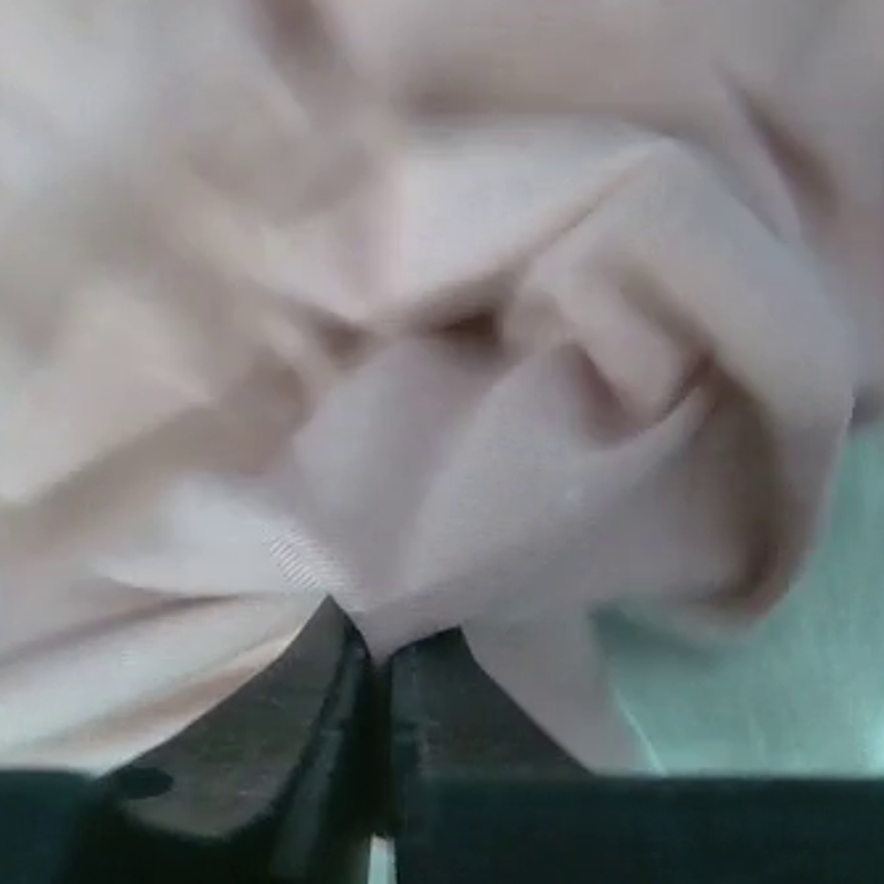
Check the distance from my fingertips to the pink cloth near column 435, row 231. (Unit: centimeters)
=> 9.7 centimeters
